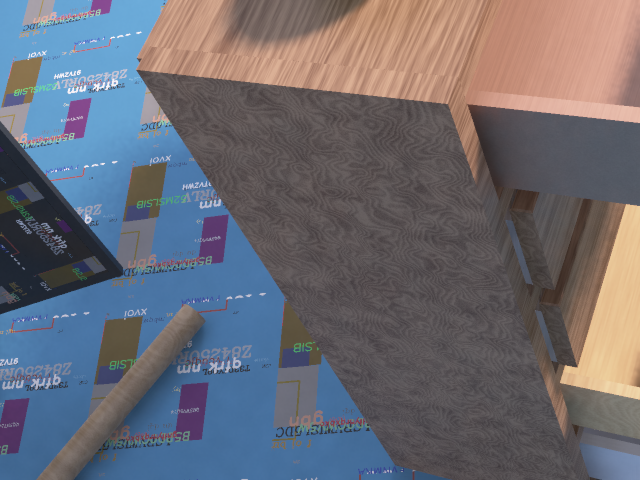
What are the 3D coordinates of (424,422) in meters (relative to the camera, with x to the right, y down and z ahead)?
(0.073, 0.128, 0.845)

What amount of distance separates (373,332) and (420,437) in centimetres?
16.7

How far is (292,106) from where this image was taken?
0.545 meters

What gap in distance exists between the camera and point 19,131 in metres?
1.298

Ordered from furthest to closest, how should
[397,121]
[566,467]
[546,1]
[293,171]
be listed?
[566,467] > [546,1] > [293,171] > [397,121]

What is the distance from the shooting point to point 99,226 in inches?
46.79

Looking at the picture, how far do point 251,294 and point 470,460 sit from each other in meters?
0.293

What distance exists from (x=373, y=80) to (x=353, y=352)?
29.6 centimetres

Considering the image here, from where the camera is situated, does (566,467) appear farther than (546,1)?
Yes

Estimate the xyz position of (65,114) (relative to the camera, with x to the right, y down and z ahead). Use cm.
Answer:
(-27.3, -13.4, 129.0)

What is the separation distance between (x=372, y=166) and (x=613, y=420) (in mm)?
312

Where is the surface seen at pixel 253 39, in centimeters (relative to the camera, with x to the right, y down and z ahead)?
(-3.1, -9.2, 55.6)

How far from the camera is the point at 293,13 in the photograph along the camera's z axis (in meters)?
0.557

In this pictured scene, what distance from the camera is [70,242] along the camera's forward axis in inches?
38.75

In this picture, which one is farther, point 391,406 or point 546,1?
point 391,406

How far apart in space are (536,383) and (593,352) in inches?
5.23

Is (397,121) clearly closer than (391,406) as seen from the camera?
Yes

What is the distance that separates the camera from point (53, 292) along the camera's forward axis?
1.037m

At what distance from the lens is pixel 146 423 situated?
104.8 cm

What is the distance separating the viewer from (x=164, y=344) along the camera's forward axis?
3.468 feet

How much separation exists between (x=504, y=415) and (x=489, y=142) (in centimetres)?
27.5

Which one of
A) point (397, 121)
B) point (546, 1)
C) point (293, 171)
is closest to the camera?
point (397, 121)

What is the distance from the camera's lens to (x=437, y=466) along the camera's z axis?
0.919m
